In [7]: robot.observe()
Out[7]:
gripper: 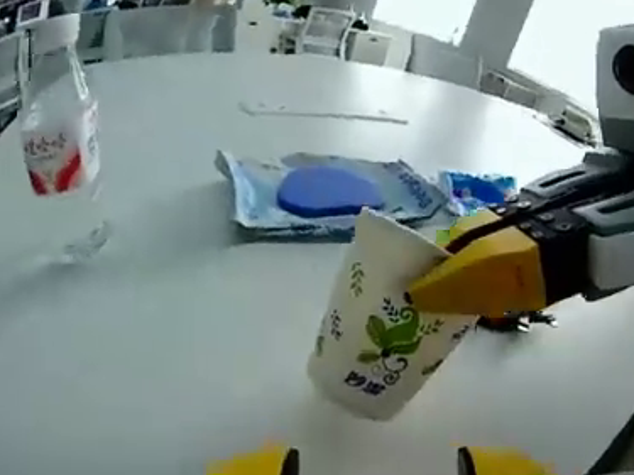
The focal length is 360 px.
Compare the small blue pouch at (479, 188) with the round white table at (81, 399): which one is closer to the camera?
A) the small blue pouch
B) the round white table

B

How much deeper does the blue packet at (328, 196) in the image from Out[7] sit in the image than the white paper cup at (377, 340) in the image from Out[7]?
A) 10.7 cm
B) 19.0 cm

B

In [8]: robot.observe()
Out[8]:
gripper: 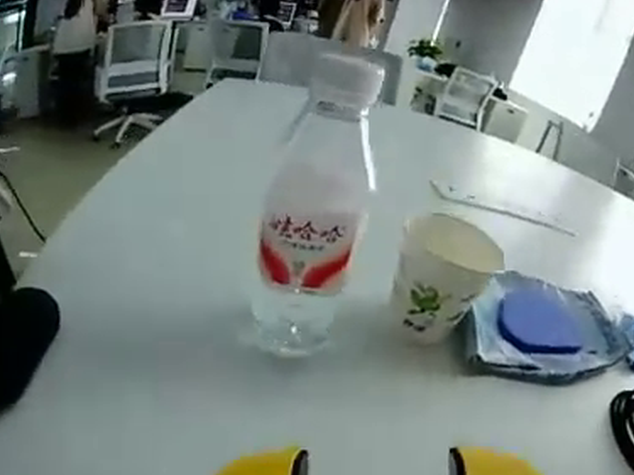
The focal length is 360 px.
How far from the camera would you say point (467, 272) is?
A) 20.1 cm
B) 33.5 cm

A

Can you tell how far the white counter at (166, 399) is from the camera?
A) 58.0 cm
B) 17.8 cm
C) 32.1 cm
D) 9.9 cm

B

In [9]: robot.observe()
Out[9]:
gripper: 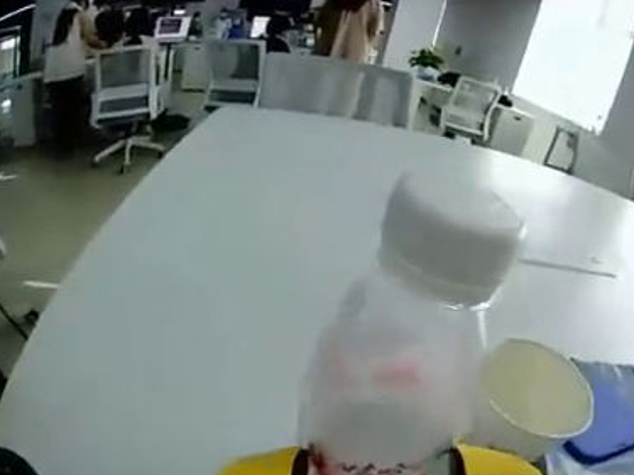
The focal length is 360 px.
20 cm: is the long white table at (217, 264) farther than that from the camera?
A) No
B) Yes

B

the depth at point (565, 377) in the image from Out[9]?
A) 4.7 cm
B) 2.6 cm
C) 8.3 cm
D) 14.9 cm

D

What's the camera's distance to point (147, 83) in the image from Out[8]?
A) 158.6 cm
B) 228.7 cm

B

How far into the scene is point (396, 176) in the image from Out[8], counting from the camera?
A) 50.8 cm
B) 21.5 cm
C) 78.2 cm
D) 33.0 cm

A

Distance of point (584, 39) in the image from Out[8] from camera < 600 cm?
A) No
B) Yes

B

